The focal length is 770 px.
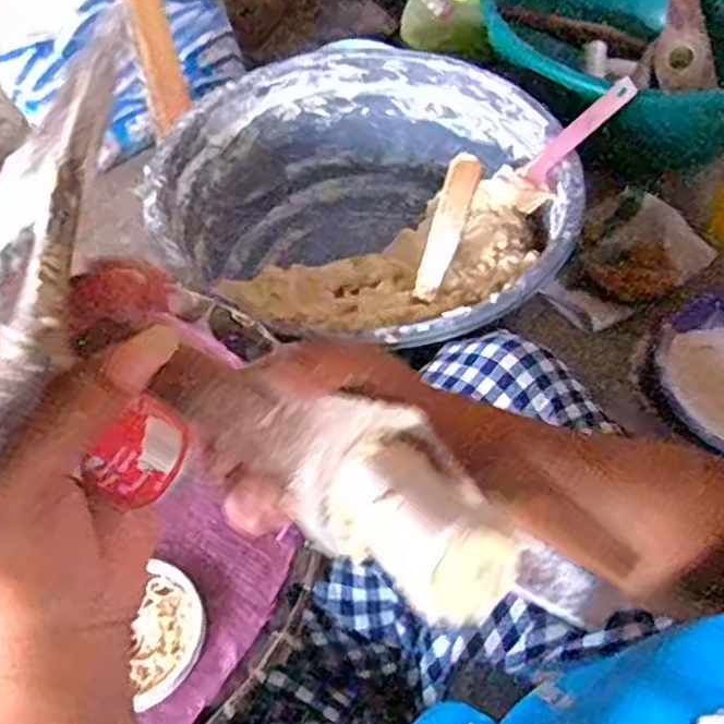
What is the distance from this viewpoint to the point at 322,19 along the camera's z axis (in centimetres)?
117.8

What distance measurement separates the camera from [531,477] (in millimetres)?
355

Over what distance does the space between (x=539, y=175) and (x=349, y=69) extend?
10.73 inches

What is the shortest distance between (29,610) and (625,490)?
10.51 inches

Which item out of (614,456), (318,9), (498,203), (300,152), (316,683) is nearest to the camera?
(614,456)

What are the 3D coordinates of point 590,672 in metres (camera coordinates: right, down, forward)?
(0.108, 0.146, 0.356)

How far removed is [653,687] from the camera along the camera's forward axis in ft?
1.02

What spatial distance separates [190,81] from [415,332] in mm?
596

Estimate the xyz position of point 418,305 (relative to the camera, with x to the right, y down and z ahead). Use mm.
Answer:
(51, -50, 681)

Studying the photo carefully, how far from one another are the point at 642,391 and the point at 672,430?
50 millimetres

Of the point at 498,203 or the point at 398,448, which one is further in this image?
the point at 498,203

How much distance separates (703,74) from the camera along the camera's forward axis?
102.8cm

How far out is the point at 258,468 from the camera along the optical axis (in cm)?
29.0

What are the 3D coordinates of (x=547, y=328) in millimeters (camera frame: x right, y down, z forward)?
(200, -36, 811)

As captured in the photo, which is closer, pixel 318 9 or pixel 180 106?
pixel 180 106

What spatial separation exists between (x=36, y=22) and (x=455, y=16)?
51.6 cm

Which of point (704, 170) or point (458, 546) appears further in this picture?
point (704, 170)

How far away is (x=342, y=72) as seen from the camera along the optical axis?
0.88 m

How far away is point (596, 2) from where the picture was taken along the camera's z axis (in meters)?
1.09

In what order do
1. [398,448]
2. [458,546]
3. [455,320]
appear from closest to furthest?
[458,546]
[398,448]
[455,320]

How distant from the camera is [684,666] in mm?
306

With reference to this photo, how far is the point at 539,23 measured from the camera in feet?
3.50

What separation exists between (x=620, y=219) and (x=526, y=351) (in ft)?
1.35
